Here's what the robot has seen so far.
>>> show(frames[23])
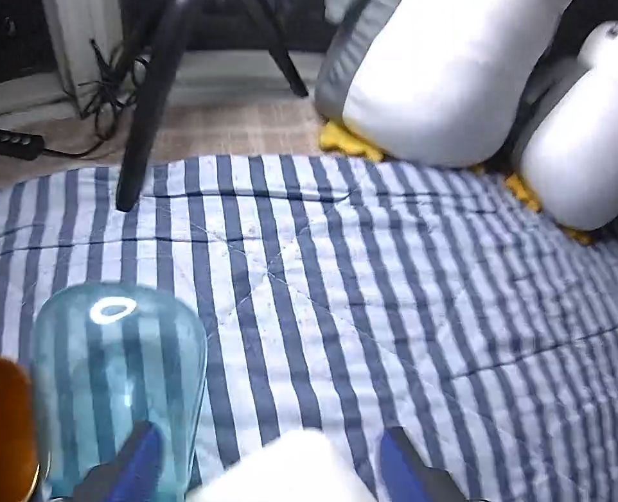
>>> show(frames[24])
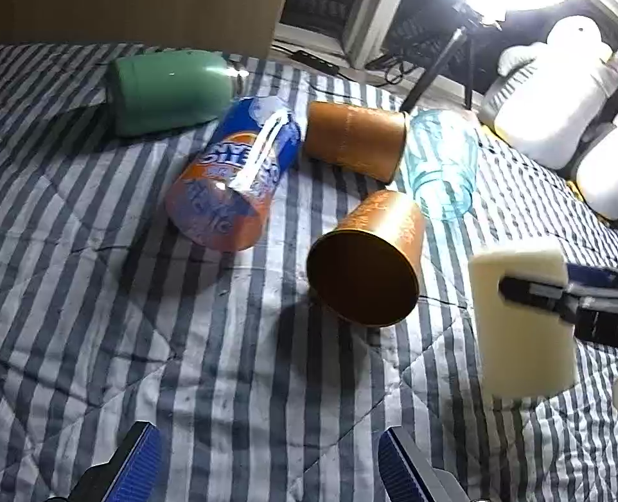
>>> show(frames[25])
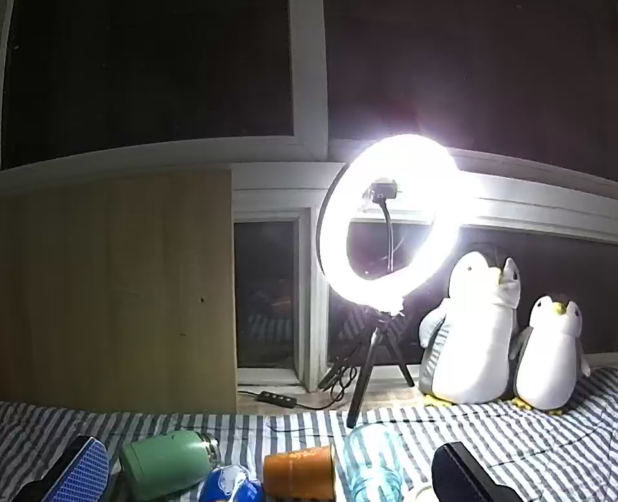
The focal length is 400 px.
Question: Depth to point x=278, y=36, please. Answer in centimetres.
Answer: 64.6

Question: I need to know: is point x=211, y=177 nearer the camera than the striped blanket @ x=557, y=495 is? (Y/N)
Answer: N.

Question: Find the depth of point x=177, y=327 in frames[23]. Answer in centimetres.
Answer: 15.0

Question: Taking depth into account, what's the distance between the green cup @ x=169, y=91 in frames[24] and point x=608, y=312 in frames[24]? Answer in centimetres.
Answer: 34.2

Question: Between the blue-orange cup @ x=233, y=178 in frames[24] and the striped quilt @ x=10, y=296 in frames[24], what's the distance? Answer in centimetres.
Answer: 16.7

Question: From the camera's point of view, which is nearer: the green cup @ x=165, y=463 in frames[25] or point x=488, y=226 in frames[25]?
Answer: green cup @ x=165, y=463 in frames[25]

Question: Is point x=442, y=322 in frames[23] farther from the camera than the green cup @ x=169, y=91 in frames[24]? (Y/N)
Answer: N.

